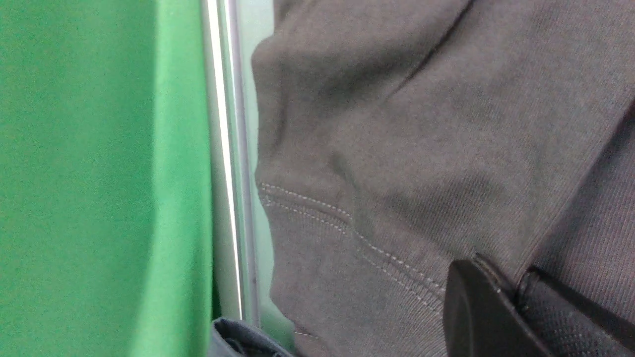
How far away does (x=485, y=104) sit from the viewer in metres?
0.110

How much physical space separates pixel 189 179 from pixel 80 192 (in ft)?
0.147

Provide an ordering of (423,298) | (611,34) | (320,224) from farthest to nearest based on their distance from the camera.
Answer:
(320,224) > (423,298) > (611,34)

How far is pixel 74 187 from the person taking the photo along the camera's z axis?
17.6cm

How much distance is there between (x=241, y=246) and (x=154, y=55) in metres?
0.090

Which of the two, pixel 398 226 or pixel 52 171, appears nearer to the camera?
pixel 398 226

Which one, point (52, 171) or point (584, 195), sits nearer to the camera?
point (584, 195)

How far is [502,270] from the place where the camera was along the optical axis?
0.355 ft

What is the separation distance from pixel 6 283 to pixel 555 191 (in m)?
0.181

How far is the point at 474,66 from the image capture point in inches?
4.40

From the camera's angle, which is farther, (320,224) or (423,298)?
(320,224)

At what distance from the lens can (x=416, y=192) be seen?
0.399 feet

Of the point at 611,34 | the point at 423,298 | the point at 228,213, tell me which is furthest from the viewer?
the point at 228,213

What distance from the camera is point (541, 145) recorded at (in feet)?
0.333

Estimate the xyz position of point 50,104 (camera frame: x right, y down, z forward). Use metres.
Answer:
(-0.099, -0.029, 0.167)

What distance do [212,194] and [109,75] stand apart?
65 mm

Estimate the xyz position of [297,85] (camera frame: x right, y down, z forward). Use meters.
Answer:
(-0.007, -0.034, 0.153)

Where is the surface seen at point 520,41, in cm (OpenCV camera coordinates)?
(4.6, -3.3, 10.3)

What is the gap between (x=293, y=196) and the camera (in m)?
0.164

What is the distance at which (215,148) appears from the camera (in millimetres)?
199

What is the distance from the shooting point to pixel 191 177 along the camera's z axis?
206mm

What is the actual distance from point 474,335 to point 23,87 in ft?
0.546
